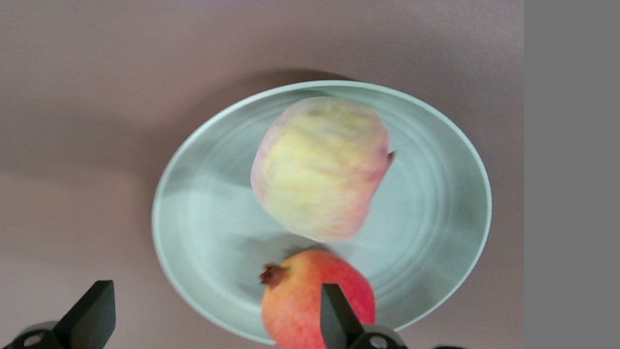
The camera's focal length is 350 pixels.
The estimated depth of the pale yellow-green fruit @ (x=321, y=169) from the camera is 6.8 inches.
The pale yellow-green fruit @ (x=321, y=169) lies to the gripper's right.
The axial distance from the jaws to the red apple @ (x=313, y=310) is 2.2 inches.
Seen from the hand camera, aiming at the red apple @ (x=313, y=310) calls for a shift down.
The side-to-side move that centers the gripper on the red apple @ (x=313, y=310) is 2.2 inches to the right.
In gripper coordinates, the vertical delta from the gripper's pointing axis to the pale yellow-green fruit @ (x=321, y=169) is 2.2 inches up.
